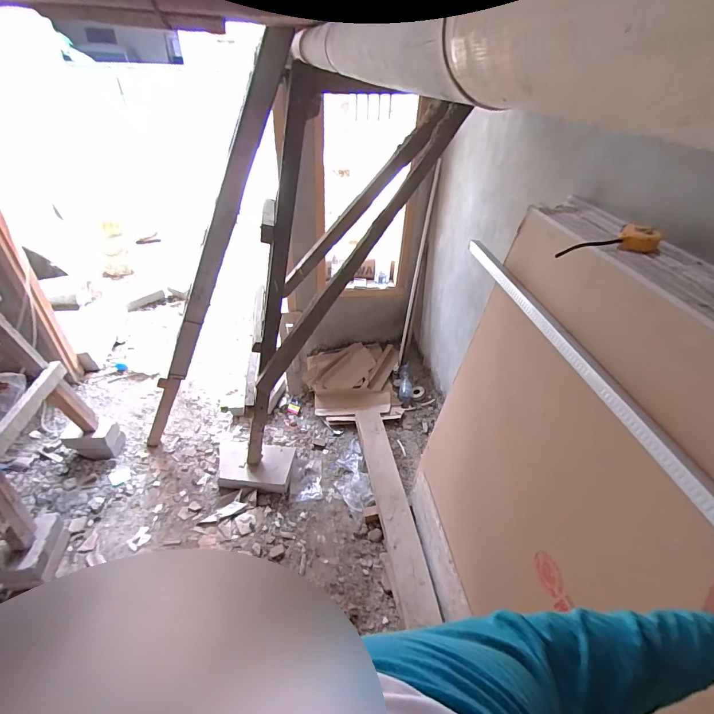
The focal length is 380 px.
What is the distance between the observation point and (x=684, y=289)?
61.7 cm

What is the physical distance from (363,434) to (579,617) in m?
1.393

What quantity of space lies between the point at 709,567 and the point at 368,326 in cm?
183.4

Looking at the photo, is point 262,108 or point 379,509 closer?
point 262,108

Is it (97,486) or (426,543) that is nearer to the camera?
(426,543)

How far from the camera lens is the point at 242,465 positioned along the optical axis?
174.2 cm

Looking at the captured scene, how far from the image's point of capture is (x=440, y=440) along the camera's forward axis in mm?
1353

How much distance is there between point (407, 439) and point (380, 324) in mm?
708

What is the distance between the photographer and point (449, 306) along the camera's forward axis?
1.797 metres

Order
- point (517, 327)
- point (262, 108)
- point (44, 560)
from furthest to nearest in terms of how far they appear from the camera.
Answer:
point (44, 560) → point (262, 108) → point (517, 327)

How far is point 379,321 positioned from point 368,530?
3.776ft

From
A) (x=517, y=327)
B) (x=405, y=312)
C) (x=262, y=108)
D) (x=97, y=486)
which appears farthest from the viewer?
(x=405, y=312)

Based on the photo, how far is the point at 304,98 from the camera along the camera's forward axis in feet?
3.712

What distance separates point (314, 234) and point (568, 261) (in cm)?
133.6

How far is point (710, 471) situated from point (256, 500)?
59.76 inches

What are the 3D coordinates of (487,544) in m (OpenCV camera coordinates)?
(0.375, 0.537, 1.098)

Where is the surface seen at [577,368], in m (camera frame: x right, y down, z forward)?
(0.433, 0.022, 0.751)

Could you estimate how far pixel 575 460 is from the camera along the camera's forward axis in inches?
32.60

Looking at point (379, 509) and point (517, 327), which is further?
point (379, 509)

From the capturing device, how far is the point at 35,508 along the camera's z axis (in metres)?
1.613

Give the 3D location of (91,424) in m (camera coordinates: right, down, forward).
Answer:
(-1.258, 0.319, 1.815)

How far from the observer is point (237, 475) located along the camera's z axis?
1692 millimetres

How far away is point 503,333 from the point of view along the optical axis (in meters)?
1.054
